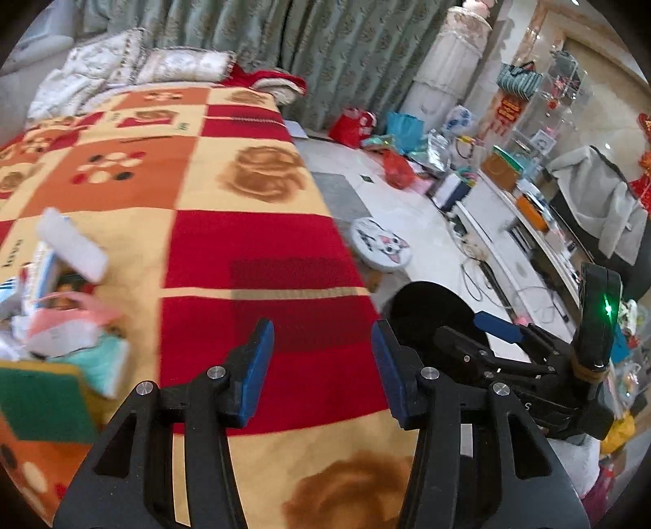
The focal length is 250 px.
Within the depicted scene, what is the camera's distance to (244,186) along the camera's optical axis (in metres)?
0.37

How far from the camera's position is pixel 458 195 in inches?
64.71

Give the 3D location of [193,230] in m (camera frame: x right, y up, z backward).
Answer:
(-0.158, 0.043, -0.277)

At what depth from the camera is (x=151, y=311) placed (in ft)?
0.65

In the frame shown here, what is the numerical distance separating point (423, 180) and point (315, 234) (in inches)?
70.33

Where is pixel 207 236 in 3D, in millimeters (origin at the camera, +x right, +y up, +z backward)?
(-139, 36, -279)

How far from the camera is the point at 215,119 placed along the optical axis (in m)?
0.52

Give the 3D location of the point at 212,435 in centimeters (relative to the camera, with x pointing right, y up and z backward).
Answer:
(-2.9, -4.5, -5.1)

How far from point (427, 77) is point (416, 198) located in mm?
1168

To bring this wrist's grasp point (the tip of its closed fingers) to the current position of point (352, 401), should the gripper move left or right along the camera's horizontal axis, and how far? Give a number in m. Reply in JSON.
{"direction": "right", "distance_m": 0.028}

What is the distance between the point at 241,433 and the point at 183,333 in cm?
10.1

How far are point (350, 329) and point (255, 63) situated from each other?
6.101ft

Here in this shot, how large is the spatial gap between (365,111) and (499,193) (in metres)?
1.30

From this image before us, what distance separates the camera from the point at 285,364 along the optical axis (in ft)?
0.70

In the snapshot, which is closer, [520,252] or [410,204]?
[520,252]

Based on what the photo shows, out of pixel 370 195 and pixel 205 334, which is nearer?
pixel 205 334

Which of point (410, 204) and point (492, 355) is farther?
point (410, 204)

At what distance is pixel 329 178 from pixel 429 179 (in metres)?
0.90

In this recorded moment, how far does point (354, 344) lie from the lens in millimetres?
251

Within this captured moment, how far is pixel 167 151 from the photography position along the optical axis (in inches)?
14.66

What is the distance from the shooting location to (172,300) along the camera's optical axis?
0.21m

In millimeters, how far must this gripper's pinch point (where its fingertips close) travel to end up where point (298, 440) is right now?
118

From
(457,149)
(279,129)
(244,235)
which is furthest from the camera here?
(457,149)

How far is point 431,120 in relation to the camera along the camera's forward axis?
6.006 ft

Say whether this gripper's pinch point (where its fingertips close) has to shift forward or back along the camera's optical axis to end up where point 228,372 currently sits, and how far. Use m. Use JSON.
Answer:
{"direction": "back", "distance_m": 0.053}

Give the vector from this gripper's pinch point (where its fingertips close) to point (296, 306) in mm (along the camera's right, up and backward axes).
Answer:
(-27, -7, -128)

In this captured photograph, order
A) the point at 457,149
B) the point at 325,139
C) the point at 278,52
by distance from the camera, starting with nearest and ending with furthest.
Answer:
the point at 278,52
the point at 457,149
the point at 325,139
